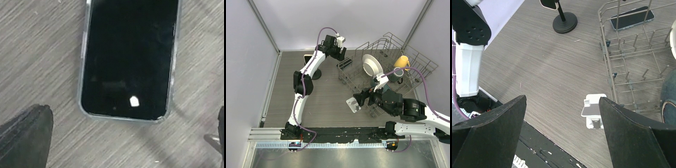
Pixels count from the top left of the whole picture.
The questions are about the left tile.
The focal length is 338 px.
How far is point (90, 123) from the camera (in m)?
0.28
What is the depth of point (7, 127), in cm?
11.1
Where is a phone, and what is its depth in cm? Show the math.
Location: (131, 25)
Edge pixels: (85, 22), (177, 31)
Apparent size = √((177 − 85)² + (31 − 22)²) = 92 px
True size ≈ 7.4 cm
Distance from the camera = focal length × true size / apparent size = 338 × 7.4 / 92 = 27.2 cm
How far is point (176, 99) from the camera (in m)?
0.28
